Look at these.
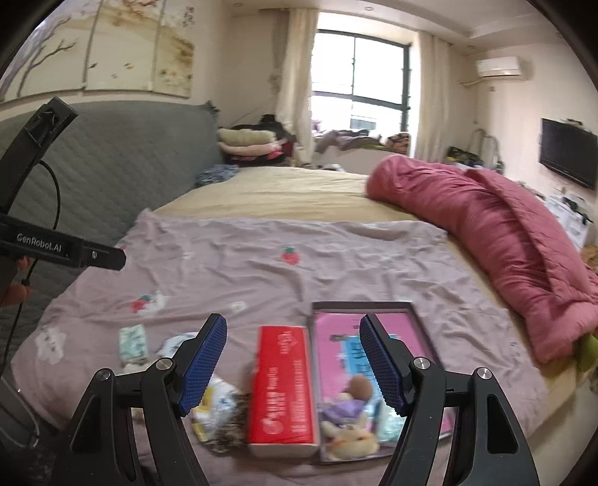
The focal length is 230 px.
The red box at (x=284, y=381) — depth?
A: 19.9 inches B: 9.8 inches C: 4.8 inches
B
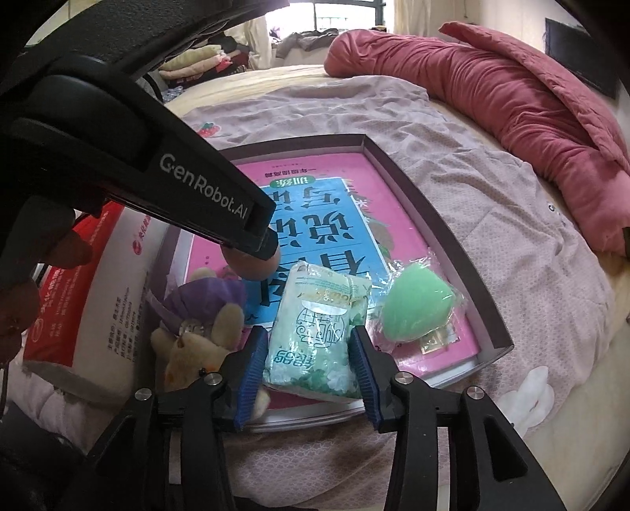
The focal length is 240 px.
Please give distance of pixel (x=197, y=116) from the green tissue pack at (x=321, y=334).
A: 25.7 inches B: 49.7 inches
A
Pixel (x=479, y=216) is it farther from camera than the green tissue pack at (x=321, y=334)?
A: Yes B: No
A
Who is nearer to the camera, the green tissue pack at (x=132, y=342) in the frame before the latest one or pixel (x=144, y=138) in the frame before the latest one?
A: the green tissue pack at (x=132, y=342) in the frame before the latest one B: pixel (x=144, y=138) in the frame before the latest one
A
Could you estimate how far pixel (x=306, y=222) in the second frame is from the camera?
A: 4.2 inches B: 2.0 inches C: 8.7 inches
C
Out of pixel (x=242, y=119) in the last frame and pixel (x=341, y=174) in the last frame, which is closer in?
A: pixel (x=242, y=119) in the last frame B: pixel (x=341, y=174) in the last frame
B
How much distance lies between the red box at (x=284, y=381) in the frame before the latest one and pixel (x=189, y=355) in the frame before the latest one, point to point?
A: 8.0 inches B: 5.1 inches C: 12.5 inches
A
